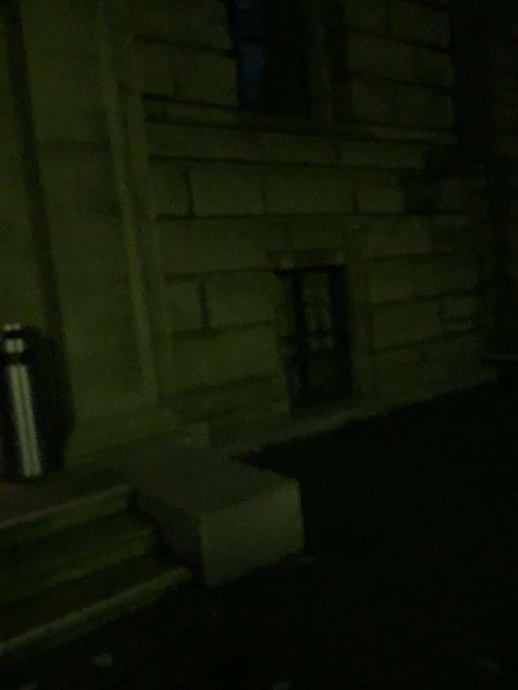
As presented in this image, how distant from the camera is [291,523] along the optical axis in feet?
11.1

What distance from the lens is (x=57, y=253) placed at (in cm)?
421

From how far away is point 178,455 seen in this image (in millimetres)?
4027

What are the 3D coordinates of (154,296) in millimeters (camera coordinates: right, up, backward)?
(-885, 349, -4984)

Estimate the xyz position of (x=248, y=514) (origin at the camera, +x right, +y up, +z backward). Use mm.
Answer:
(-52, -966, -3188)

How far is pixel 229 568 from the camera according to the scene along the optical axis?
123 inches

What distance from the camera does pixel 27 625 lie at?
108 inches

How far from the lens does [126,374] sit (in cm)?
460

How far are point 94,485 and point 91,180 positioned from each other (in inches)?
86.8

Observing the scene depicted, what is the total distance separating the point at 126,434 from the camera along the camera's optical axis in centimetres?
452

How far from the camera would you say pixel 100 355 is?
4383 millimetres

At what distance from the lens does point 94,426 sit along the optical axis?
4324 mm

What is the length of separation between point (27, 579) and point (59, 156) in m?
2.84

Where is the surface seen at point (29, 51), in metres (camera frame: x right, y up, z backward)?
(-1.61, 2.02, -4.14)
